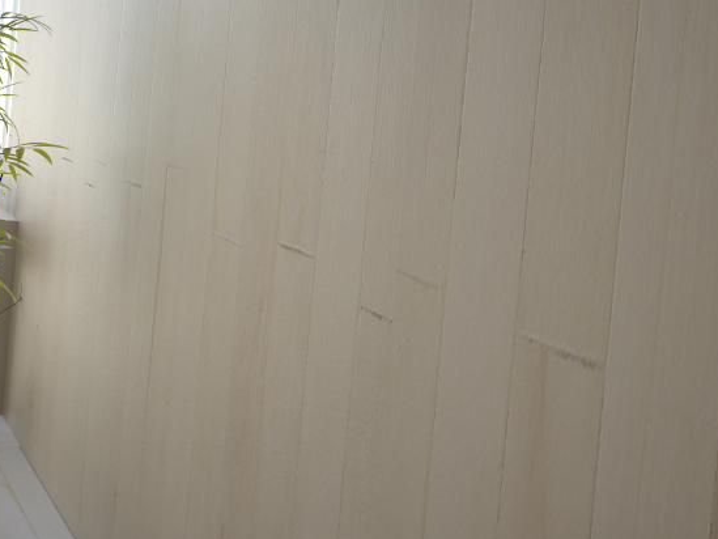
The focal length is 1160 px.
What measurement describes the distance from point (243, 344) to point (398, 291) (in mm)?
652

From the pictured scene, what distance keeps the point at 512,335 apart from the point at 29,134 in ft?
10.8

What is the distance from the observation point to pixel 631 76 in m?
1.35

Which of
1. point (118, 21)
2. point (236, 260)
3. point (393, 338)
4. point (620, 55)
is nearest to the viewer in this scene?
point (620, 55)

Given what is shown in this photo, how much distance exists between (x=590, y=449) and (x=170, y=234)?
5.35ft

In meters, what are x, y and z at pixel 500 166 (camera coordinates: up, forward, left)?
(0.14, 1.59, -0.19)

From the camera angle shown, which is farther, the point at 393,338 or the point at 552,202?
the point at 393,338

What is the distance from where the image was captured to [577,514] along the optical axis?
1.45 meters

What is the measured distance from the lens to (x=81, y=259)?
362 centimetres

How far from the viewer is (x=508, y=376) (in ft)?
5.16

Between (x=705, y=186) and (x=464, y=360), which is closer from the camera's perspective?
(x=705, y=186)

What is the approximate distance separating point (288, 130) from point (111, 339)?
4.21 feet

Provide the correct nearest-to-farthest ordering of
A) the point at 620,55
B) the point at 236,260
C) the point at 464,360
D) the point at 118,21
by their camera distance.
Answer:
the point at 620,55 < the point at 464,360 < the point at 236,260 < the point at 118,21

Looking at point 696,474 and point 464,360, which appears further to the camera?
point 464,360

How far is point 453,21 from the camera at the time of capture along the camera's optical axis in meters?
1.69

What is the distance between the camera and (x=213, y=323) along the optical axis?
256cm

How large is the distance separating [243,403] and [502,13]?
1.12 meters

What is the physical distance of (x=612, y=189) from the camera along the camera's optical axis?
1.38m

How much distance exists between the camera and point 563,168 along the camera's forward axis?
1.46 m

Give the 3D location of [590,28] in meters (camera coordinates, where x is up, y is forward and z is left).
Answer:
(0.30, 1.41, -0.29)

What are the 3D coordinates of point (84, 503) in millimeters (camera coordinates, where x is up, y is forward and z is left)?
(-675, 3482, 804)

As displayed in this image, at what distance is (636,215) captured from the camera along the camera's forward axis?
1.34m

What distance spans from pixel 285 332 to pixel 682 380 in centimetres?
105
